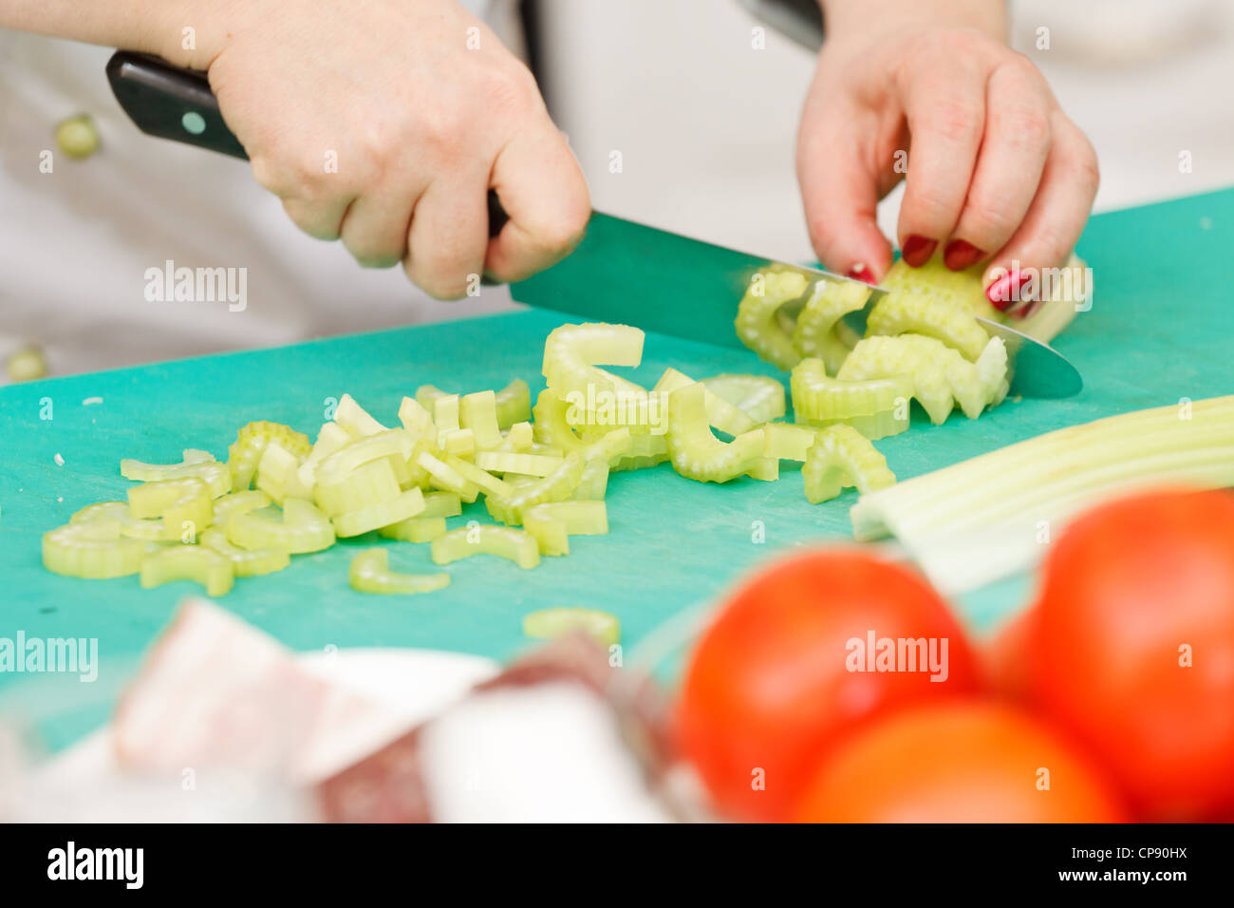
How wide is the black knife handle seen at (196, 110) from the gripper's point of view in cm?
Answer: 2.3
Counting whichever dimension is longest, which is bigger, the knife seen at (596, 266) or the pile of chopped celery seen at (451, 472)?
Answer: knife
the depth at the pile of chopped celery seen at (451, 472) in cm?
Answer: 53.3
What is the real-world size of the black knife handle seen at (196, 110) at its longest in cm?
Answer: 13.2
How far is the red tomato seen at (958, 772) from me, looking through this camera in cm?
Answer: 33.5
